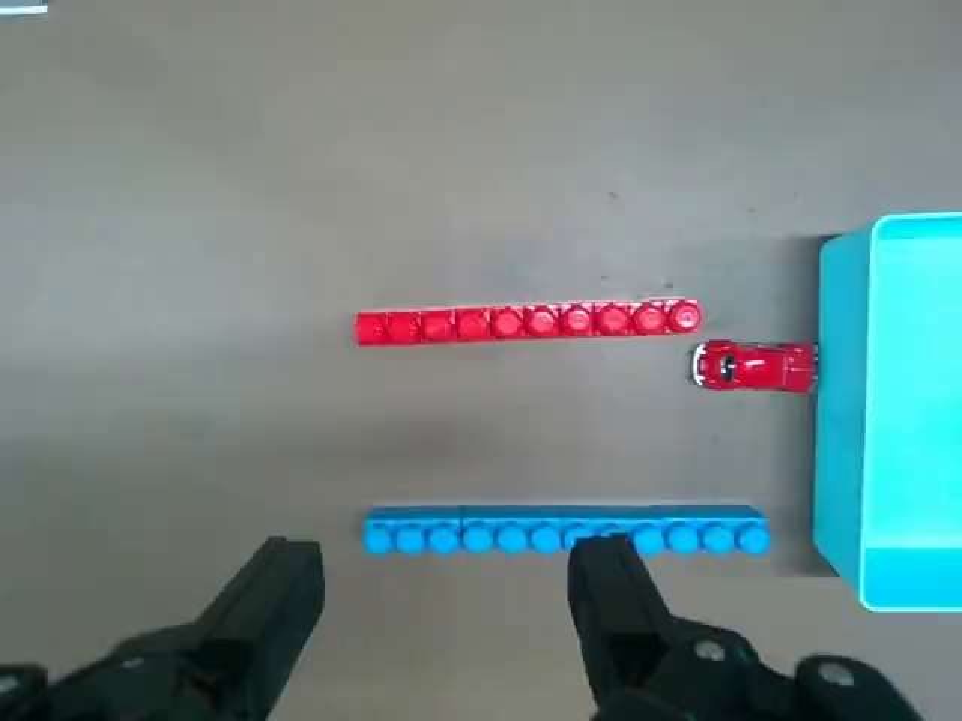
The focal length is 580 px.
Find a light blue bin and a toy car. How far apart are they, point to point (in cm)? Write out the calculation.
Light blue bin: pixel (845, 407), depth ≈ 49.6 cm
Toy car: pixel (755, 368), depth ≈ 53.2 cm
Gap across the image ≈ 7.0 cm
Depth gap = 53.2 - 49.6 = 3.6 cm
Total distance = √(gap across the image² + depth gap²) = √(7.0² + 3.6²) = 7.9 cm
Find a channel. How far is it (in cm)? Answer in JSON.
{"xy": [526, 428], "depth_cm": 57.7}
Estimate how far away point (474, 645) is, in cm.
60.5
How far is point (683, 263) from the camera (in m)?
0.55
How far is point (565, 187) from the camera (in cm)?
55.0
